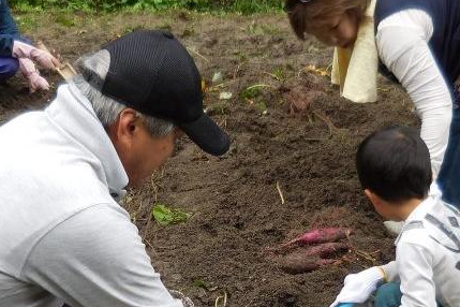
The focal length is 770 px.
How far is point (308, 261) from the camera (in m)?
3.445
